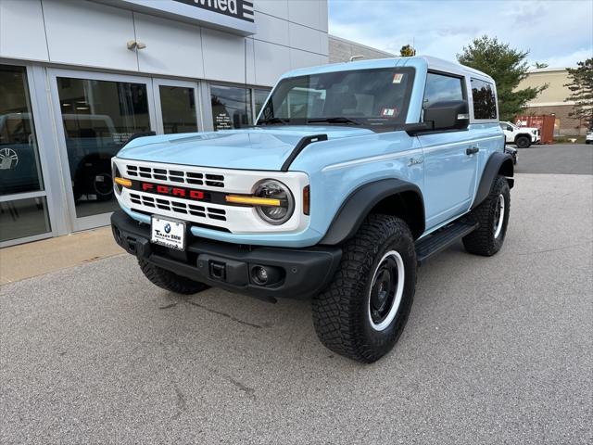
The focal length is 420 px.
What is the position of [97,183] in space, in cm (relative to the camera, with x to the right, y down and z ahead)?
(-292, -58, 610)

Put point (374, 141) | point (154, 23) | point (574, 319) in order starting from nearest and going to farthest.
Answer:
1. point (374, 141)
2. point (574, 319)
3. point (154, 23)

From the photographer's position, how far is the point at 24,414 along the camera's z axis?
7.11 ft

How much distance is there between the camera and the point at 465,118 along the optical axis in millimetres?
3625

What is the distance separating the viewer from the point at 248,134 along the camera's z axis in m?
2.80

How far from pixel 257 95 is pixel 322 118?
18.5 ft

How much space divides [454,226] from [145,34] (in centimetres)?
525

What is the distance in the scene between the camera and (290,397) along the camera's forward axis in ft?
7.47

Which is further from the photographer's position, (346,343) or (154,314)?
(154,314)

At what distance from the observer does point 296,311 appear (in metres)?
3.29

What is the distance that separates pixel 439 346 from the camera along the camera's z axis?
9.08 feet

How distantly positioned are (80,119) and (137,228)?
13.0 ft

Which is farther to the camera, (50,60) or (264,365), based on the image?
(50,60)

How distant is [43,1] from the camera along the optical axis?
16.8ft

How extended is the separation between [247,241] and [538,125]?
3746 centimetres

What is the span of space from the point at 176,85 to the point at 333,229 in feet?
18.9

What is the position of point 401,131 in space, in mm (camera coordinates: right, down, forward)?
(704, -611, 2783)

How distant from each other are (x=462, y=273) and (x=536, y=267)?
83cm

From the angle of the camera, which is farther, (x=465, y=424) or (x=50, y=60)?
(x=50, y=60)

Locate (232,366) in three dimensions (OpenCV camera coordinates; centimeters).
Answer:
(-40, 89, 257)

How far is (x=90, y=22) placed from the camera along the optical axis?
560 cm

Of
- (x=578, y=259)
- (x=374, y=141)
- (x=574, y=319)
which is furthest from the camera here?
(x=578, y=259)

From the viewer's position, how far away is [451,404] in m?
2.18
